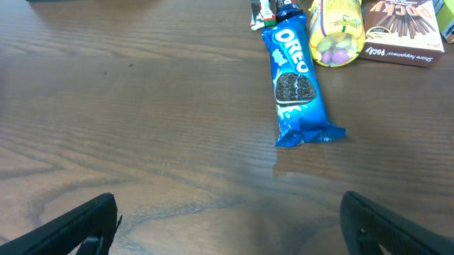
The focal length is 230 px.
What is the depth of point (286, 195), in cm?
19.6
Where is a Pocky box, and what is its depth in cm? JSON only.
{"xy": [397, 28], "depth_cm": 25.6}
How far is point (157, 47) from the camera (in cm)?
34.1
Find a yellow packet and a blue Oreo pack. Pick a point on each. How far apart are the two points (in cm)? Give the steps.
Yellow packet: pixel (337, 32), depth ~ 23.3 cm
Blue Oreo pack: pixel (296, 81), depth ~ 21.3 cm
Offset in the image plane ~ 7.3 cm
Depth offset = 23.3 - 21.3 = 2.0 cm
Distance = sqrt(offset in the image plane**2 + depth offset**2) = sqrt(7.3**2 + 2.0**2) = 7.6 cm
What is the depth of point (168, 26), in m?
0.370
